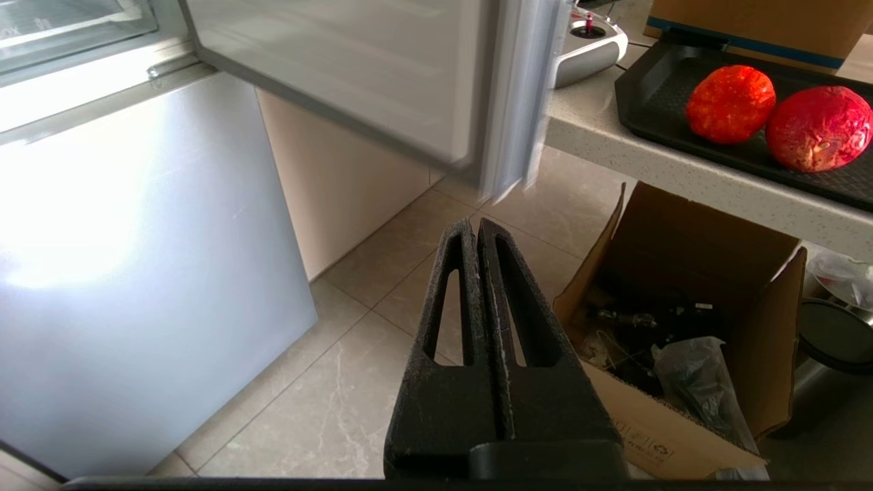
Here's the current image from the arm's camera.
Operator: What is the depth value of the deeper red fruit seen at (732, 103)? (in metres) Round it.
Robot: Estimated at 0.45 m.
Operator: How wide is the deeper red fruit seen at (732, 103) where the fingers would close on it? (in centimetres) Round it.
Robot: The deeper red fruit seen at (732, 103): about 8 cm.
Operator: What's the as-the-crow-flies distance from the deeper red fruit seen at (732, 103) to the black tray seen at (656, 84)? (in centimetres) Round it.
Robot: ~14 cm
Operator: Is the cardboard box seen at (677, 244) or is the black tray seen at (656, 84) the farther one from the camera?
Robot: The cardboard box is further away.
